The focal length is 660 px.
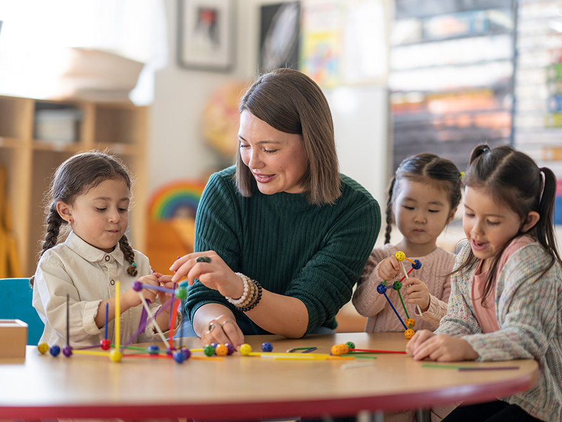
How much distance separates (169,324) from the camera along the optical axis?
1.45 meters

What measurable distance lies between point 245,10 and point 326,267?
3.72 metres

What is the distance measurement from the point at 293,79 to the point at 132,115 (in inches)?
104

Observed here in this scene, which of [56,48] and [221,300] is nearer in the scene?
[221,300]

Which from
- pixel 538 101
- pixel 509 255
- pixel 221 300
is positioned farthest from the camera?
pixel 538 101

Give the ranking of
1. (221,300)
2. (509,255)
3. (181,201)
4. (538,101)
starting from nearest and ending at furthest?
(509,255) → (221,300) → (538,101) → (181,201)

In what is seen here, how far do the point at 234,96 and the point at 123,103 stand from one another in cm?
92

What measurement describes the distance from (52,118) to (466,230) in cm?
301

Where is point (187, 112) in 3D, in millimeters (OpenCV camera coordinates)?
(-648, -683, 4571)

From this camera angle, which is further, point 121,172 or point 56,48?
point 56,48

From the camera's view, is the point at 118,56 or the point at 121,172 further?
the point at 118,56

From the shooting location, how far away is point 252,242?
64.6 inches

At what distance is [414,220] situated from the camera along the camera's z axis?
174cm

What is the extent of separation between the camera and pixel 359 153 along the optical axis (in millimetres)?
4339

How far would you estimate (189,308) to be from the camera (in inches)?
59.6

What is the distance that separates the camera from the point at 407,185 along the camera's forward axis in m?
1.76

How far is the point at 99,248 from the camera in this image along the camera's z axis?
1.51 meters

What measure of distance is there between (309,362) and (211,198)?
2.09 feet

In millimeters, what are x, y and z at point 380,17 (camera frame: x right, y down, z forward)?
(638, -1246, 4242)

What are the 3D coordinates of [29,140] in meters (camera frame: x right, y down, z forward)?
(-1.37, -0.38, 3.58)

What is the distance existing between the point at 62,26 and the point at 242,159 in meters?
2.77

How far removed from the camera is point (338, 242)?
1.54m

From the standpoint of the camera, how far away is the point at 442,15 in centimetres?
395
